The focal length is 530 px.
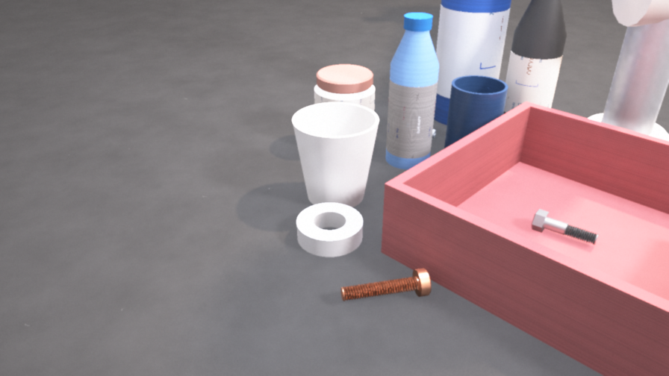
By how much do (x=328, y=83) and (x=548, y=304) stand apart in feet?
1.16

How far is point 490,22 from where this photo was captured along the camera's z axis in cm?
66.1

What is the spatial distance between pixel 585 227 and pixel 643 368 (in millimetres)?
197

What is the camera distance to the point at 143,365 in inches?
15.14

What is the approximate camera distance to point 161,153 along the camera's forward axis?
67.1cm

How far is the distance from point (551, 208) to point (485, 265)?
7.18 inches

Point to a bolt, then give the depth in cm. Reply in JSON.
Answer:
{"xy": [390, 287], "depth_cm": 43.3}

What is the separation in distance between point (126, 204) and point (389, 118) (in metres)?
0.31

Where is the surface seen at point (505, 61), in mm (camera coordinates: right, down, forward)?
(317, -235, 985)

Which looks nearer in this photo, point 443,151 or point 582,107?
point 443,151

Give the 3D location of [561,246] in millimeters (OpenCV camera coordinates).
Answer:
(214, 55, 498)

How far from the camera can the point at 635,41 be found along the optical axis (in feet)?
1.91

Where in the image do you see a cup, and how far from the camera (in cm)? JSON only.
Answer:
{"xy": [335, 157], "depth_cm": 51.4}

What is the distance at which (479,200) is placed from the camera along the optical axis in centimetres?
56.8

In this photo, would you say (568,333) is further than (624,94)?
No

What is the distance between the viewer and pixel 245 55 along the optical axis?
1.02 meters

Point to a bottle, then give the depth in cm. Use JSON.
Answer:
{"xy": [412, 95], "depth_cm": 58.4}

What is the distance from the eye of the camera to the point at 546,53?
2.032ft

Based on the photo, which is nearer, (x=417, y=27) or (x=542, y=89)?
(x=417, y=27)

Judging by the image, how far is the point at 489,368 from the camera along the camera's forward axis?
0.38 metres
